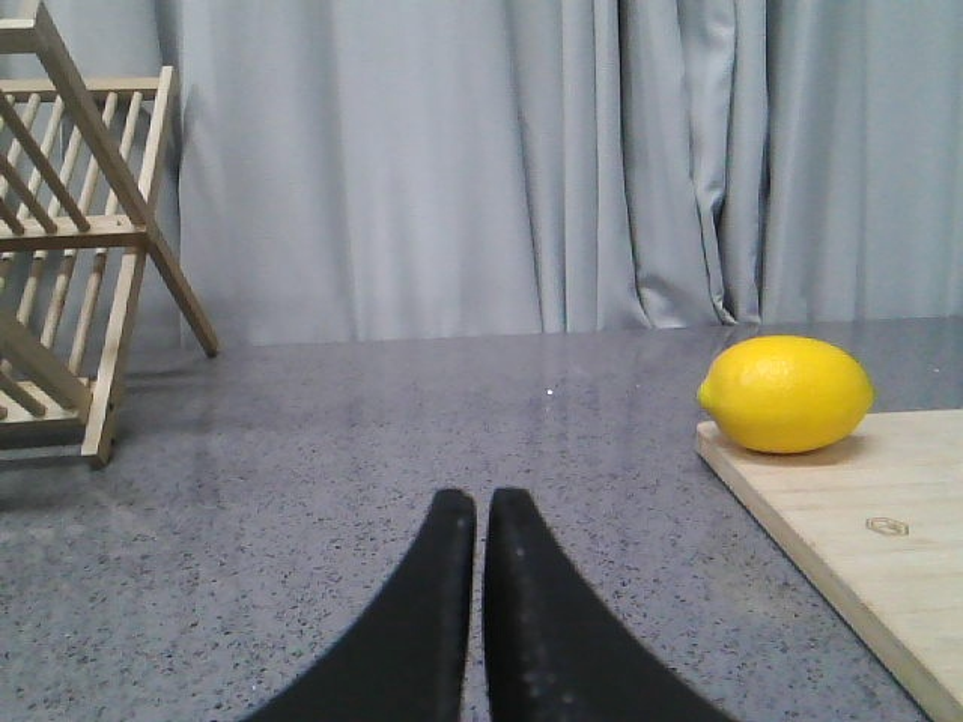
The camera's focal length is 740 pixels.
What's the minimum gripper opening that fits around the lemon?
Answer:
6.2 centimetres
Camera distance of the lemon?
Answer:
37.8 centimetres
